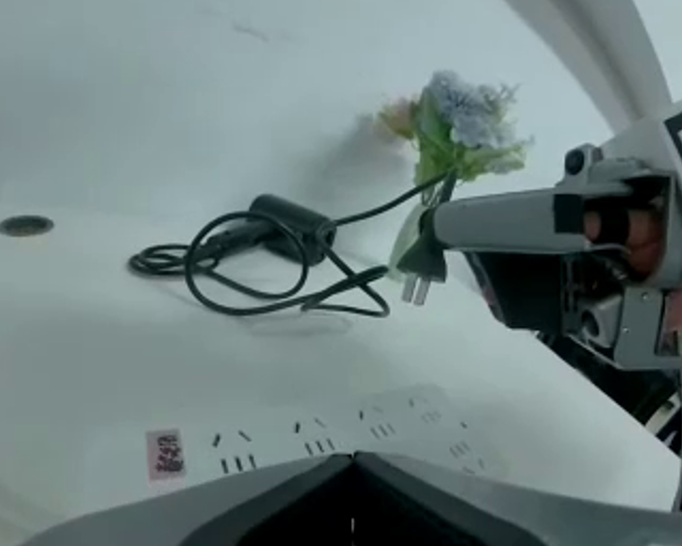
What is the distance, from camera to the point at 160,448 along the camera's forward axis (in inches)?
5.44

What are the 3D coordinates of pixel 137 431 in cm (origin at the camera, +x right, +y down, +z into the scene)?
(-10.9, 8.3, 14.5)

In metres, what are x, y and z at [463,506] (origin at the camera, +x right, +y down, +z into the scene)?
(0.028, 0.054, 0.061)

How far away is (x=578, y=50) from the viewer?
2.156 ft

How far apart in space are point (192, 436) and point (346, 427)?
89 mm

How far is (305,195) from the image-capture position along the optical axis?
0.542m

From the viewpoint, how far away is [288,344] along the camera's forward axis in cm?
28.7

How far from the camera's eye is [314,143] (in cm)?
51.1

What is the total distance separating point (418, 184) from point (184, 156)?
1.184ft

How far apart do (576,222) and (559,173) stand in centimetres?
92.6

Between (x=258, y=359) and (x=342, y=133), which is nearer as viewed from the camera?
(x=258, y=359)

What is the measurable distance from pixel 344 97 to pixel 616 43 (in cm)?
87.6

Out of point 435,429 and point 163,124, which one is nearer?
point 435,429

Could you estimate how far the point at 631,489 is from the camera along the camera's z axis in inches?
8.38

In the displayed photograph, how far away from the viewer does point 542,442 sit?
0.839ft

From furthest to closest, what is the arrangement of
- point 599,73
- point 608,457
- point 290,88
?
point 599,73
point 290,88
point 608,457

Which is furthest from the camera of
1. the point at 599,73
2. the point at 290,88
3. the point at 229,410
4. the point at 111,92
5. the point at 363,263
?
the point at 599,73

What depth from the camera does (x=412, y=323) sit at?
0.408 metres

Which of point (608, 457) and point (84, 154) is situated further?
point (84, 154)

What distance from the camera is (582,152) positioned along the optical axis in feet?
0.585

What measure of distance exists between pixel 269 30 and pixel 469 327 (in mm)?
530

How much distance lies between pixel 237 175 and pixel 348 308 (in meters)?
0.276

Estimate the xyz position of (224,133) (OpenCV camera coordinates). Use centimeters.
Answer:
(-17.4, -20.9, 45.0)
